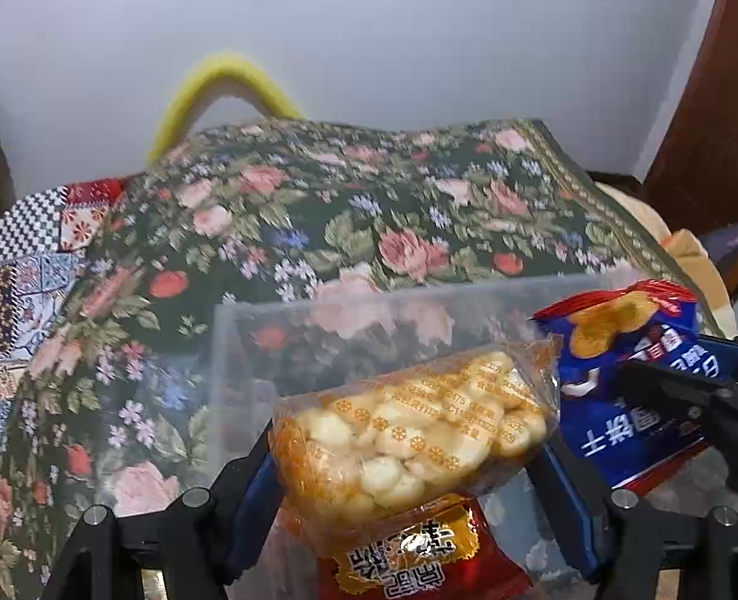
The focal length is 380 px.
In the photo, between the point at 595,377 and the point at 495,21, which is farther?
the point at 495,21

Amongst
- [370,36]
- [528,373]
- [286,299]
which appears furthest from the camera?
[370,36]

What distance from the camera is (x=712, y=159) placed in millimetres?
1211

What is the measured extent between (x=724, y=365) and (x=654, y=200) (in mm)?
2209

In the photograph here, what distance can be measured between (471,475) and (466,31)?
1.441 metres

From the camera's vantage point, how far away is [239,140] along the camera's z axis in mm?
446

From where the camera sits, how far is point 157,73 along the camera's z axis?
0.904m

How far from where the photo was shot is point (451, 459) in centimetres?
7.8

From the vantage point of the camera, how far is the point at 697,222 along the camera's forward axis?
4.578 ft

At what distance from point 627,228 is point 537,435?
0.381 metres

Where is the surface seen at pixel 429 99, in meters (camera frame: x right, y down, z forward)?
(0.203, -0.748, 1.265)

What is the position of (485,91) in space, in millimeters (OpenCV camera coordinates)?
(430, -827, 1280)

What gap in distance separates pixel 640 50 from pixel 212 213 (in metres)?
1.995

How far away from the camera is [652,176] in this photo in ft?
5.368

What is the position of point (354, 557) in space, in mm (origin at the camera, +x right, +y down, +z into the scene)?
(-9, 105, 131)

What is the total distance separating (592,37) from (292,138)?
4.948 ft

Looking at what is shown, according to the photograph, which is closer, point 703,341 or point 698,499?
point 703,341

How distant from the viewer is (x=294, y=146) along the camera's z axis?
0.456m

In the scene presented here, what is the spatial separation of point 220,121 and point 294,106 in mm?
253

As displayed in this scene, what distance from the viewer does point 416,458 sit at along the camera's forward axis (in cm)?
7.7

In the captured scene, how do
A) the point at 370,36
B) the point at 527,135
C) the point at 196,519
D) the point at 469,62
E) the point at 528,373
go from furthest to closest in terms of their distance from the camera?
the point at 469,62
the point at 370,36
the point at 527,135
the point at 528,373
the point at 196,519

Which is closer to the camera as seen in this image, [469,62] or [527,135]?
[527,135]

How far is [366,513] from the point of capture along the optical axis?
0.070m
